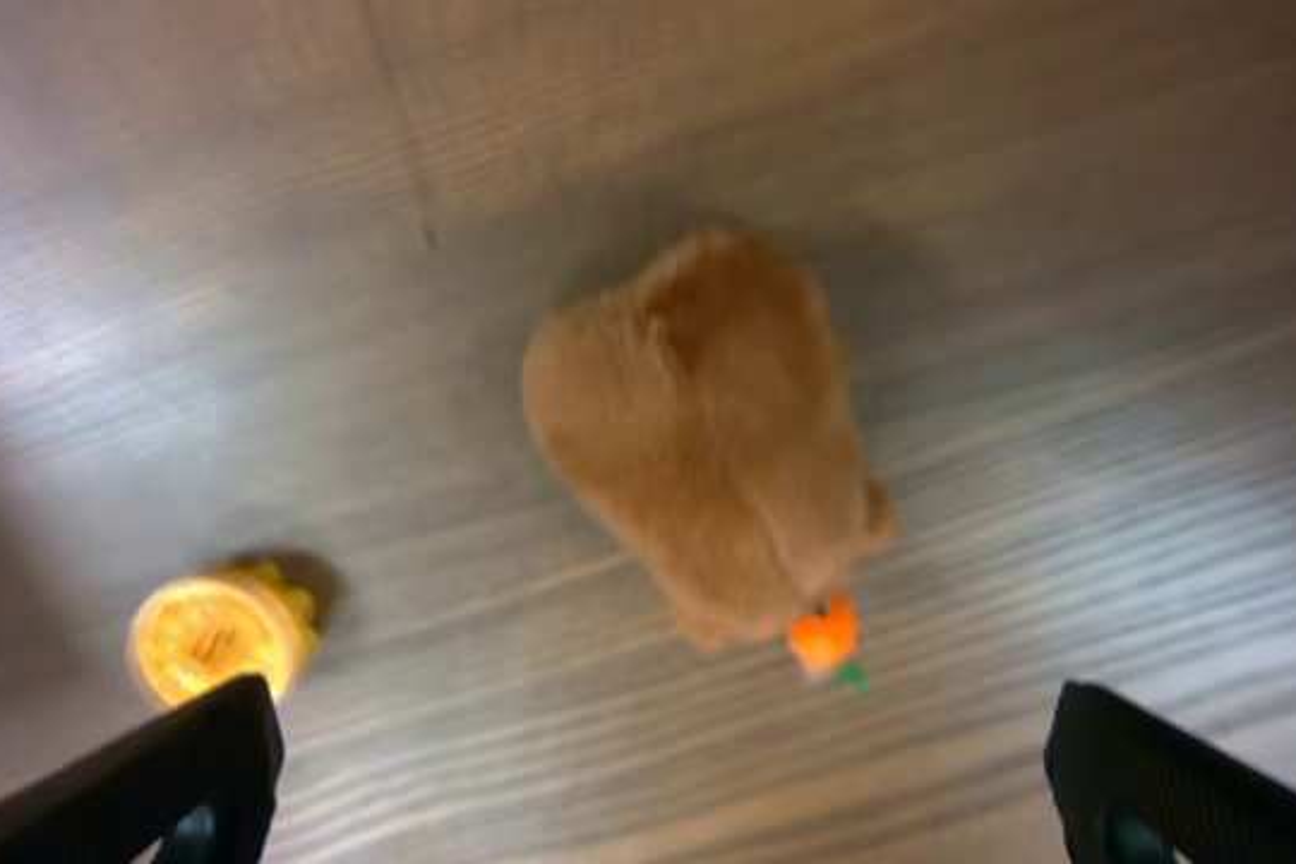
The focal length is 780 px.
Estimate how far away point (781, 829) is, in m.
0.291
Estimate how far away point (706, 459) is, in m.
0.186
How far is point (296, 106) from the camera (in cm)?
24.1
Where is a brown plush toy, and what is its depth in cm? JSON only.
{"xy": [685, 380], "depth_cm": 18.3}
